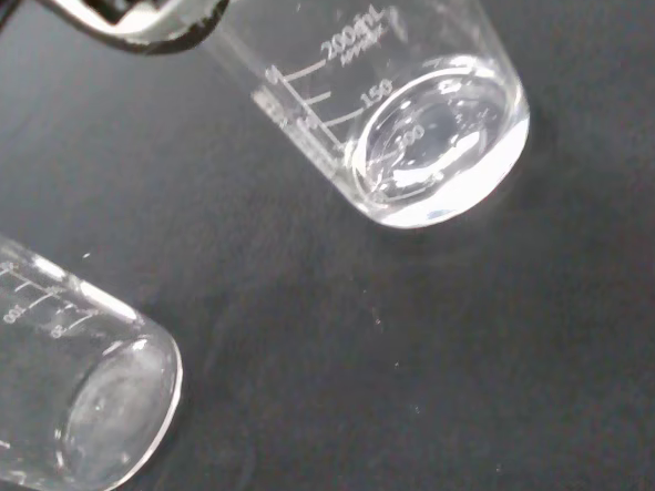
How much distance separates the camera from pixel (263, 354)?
Approximately 21 cm.
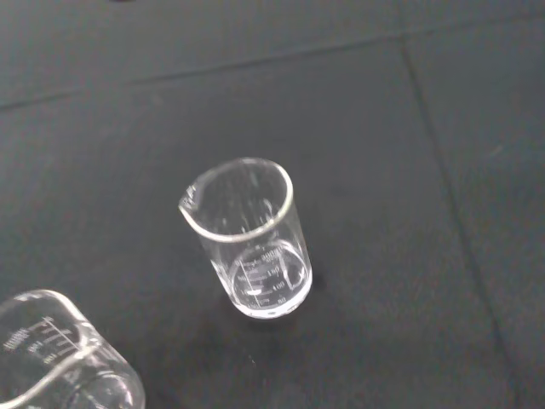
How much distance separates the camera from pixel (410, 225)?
Approximately 39 cm.
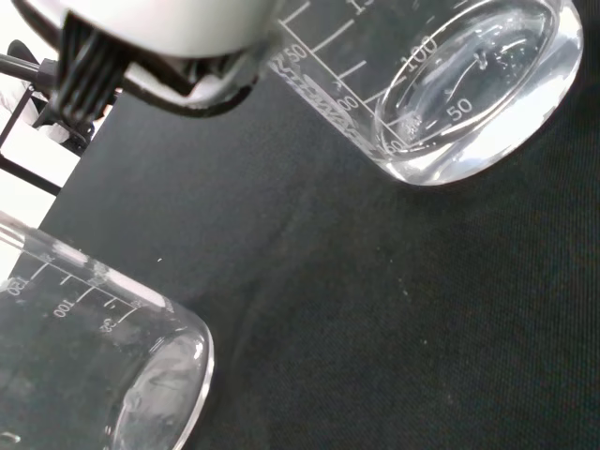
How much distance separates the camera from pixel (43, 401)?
Approximately 16 cm.
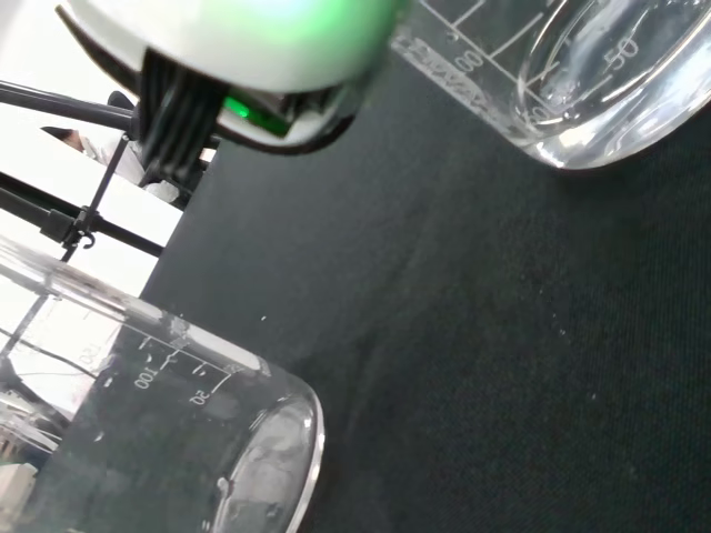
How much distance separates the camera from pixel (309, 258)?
Approximately 26 cm.
